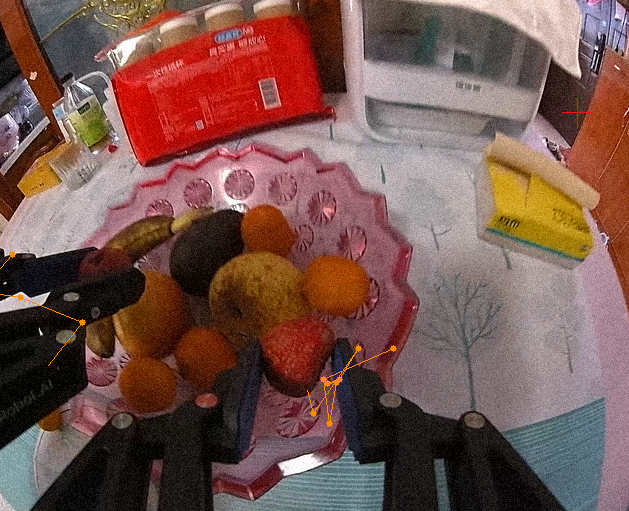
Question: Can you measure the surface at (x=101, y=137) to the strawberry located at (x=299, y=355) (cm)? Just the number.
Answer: 60.7

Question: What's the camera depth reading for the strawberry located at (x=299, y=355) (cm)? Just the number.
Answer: 9.9

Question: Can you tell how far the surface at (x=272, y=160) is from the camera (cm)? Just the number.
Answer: 24.3

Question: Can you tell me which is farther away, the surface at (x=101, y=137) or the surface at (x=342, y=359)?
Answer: surface at (x=101, y=137)

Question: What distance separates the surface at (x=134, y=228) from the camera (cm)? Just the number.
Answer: 20.6

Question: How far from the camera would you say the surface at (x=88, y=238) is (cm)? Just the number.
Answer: 20.2

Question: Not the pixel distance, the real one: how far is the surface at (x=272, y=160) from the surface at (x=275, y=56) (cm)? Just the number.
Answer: 18.3

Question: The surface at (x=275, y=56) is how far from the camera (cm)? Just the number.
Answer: 30.2

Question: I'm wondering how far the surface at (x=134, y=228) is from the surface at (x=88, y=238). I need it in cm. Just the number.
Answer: 5.6

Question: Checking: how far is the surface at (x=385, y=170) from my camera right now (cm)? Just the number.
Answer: 31.3

